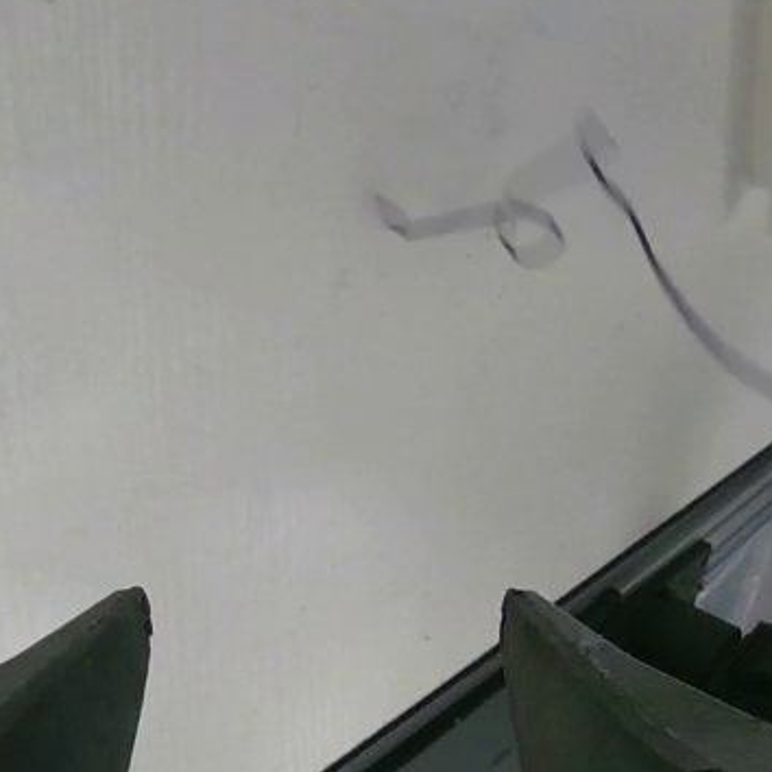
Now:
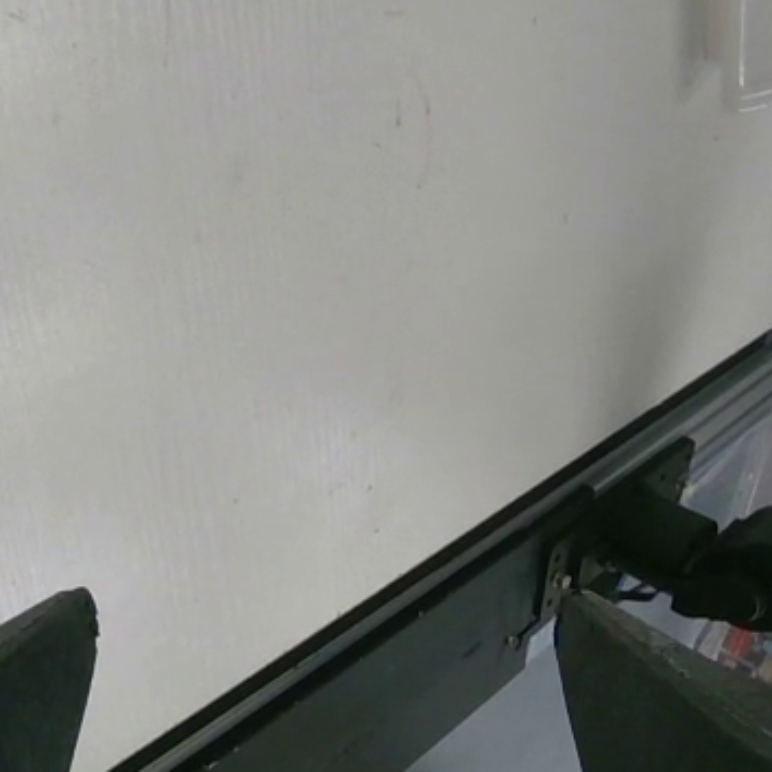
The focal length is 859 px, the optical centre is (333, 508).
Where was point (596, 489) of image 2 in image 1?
[622, 592]
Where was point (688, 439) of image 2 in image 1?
[704, 543]
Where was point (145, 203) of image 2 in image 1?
[255, 309]
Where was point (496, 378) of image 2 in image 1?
[546, 484]
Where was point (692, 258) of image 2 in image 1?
[721, 369]
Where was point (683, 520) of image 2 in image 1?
[708, 626]
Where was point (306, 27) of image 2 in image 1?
[417, 142]
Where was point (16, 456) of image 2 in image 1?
[103, 566]
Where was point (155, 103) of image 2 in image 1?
[277, 211]
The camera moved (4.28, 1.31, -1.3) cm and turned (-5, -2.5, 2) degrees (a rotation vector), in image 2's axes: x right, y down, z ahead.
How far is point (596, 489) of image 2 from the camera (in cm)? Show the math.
Match in image 1: (622, 592)
Lens distortion: small
With the camera's turn undone = (622, 592) rotated by (5, 2.5, -2) degrees = (665, 507)
Shift in x = 665 - 596 = 69 px
Pixels from centre = 665 - 333 = 332 px
Depth = (focal length * move right - pixels from centre * move ahead) / shift = (859 * 4.28 - 332 * (-1.3)) / 69 = (3676.52 - (-431.6)) / 69 = 4108.12 / 69 = 59.5 cm
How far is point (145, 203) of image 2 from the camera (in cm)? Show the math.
Match in image 1: (255, 309)
Lens distortion: small
With the camera's turn undone = (255, 309) rotated by (5, 2.5, -2) degrees = (283, 231)
Shift in x = 283 - 145 = 138 px
Pixels from centre = 283 - 333 = -50 px
Depth = (focal length * move right - pixels from centre * move ahead) / shift = (859 * 4.28 - (-50) * (-1.3)) / 138 = (3676.52 - 65) / 138 = 3611.52 / 138 = 26.2 cm
